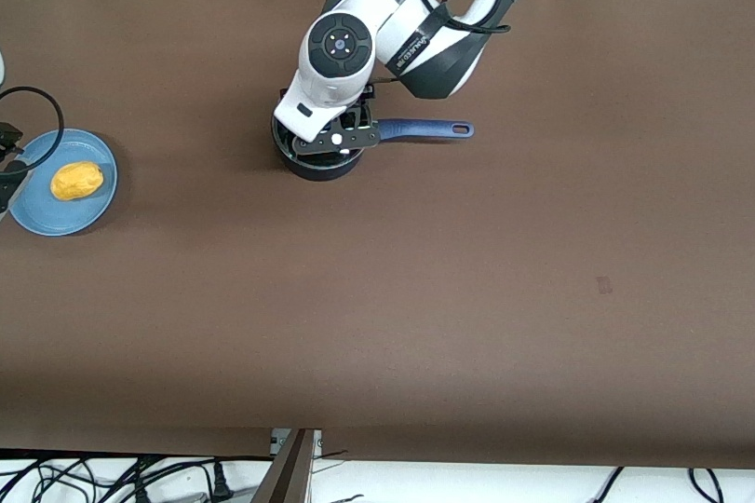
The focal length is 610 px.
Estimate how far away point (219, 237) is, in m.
1.067
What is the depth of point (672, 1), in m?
1.224
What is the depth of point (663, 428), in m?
0.971
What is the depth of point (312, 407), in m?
0.977
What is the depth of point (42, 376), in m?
0.990
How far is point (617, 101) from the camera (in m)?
1.147
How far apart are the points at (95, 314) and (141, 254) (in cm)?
12.3
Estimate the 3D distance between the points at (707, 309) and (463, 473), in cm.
50.0
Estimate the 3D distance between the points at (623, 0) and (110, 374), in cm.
119.5
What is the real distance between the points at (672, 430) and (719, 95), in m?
0.624
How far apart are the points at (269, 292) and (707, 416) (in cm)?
73.4
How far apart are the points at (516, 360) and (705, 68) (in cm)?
68.9
